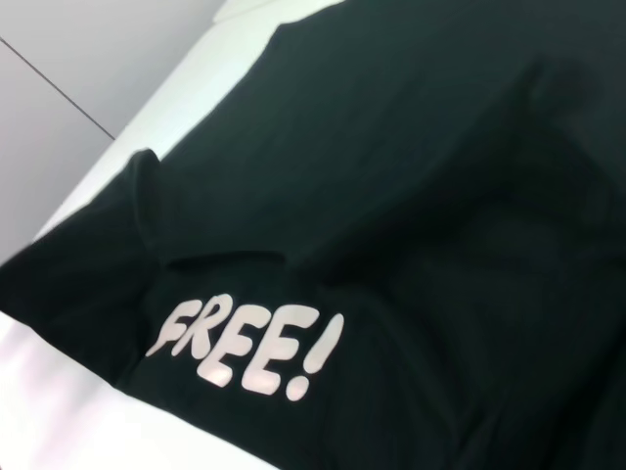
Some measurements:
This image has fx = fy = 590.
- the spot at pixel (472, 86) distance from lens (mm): 376
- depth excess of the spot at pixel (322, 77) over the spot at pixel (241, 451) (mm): 217
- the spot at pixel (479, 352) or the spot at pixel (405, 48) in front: spot at pixel (479, 352)
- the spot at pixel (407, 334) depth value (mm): 284
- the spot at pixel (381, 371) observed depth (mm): 282
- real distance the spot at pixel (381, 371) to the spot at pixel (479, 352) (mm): 50
